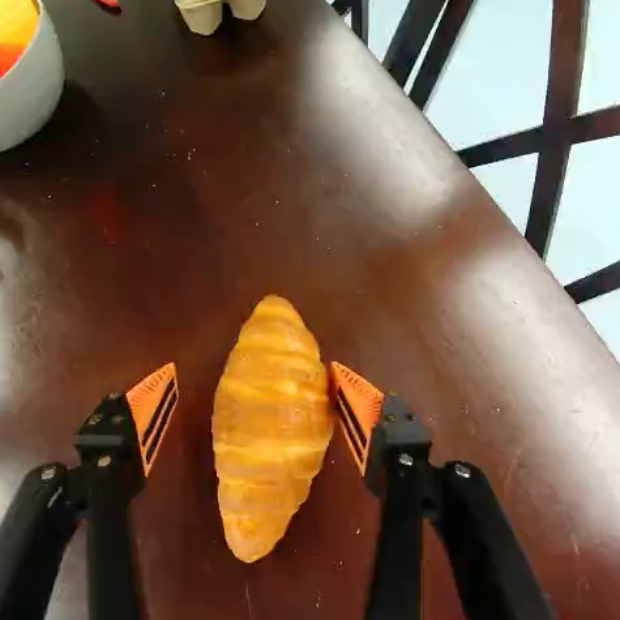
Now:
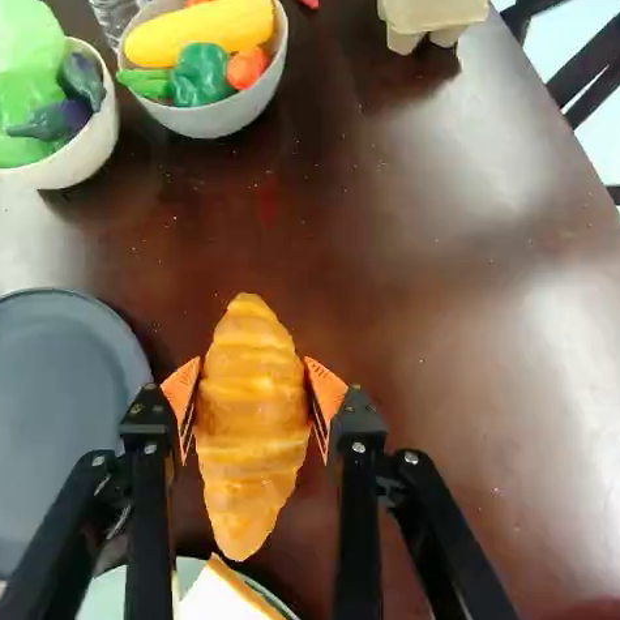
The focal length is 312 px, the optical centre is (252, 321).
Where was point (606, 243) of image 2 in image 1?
[450, 195]
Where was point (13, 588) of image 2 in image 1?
on the gripper
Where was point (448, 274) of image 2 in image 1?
[273, 264]
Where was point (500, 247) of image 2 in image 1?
[329, 222]
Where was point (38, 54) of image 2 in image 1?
out of view
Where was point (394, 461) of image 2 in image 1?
on the gripper
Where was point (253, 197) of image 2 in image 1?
[48, 212]
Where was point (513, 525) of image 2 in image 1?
hidden
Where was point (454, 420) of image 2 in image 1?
hidden
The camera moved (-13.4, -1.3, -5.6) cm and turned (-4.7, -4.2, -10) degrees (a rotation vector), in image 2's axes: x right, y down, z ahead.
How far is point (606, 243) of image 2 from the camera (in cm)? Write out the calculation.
In image 1: (450, 195)
Lens distortion: too large to triangulate
Depth by eye: about 26.3 cm
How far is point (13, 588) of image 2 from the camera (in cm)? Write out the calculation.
In image 1: it moves with the camera, so can't triangulate
Depth by eye: about 8.0 cm
